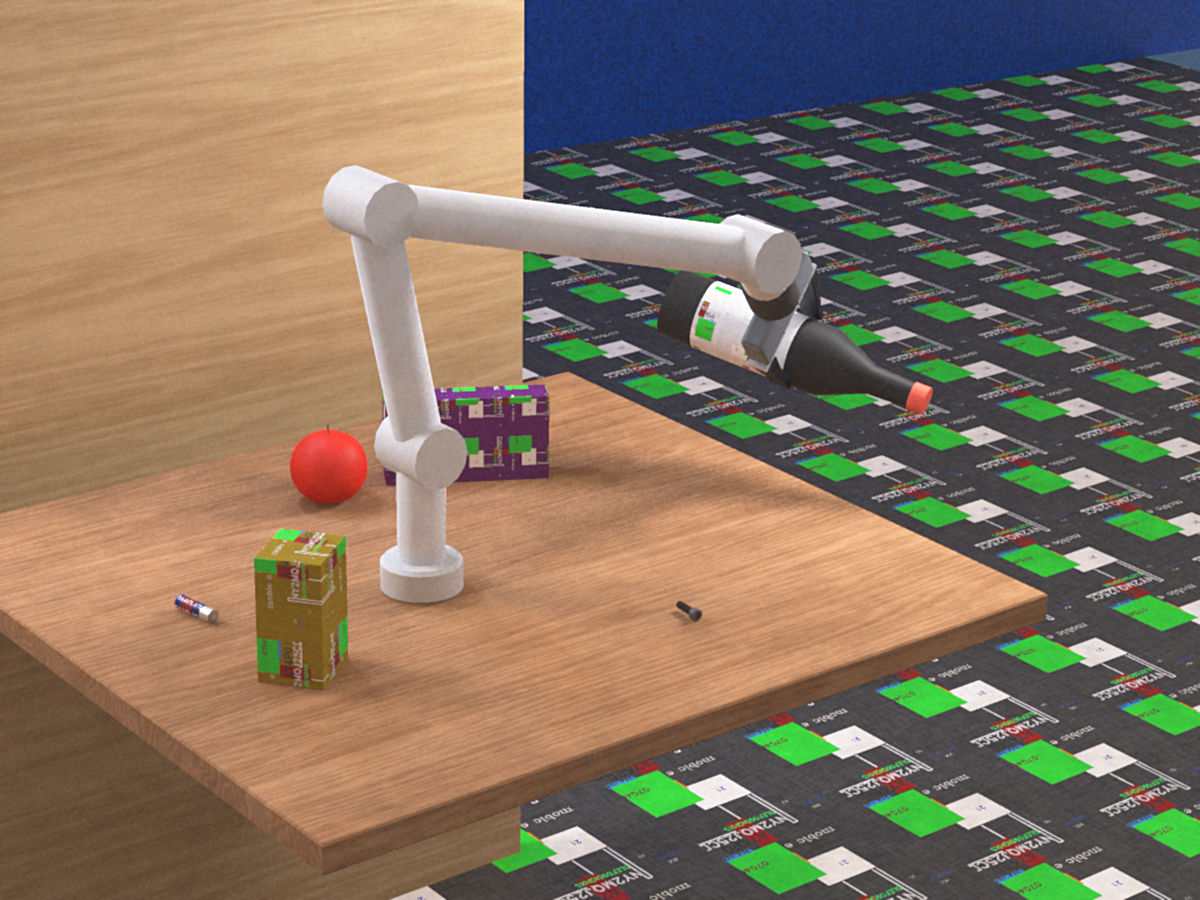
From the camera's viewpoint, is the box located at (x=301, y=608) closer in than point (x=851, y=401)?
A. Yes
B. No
A.
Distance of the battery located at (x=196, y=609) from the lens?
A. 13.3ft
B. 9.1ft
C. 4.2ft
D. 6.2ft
B.
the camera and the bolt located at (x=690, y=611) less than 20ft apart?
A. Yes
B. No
A.
